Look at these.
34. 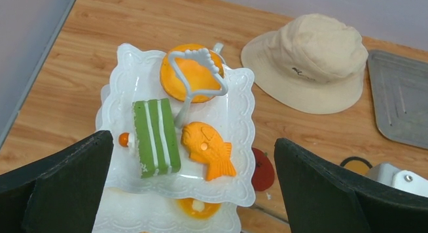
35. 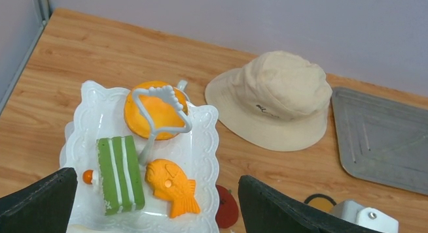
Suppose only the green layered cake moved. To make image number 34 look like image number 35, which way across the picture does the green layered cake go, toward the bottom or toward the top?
toward the bottom

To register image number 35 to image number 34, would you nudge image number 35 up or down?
up

